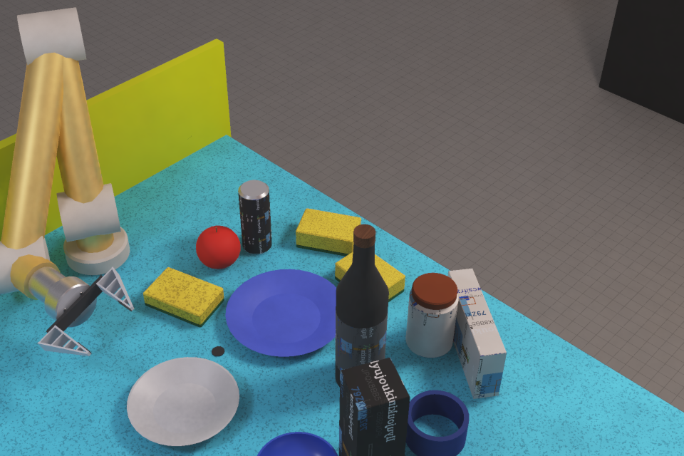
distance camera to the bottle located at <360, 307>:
1.29m.
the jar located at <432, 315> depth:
1.40m.
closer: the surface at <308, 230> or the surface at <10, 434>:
The surface at <10, 434>.
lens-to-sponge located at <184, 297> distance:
1.53m.
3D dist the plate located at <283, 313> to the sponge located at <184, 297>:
0.17m.
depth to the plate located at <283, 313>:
1.54m.
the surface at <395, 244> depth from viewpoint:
1.68m.
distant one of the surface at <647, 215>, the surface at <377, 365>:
The surface at <647, 215>.
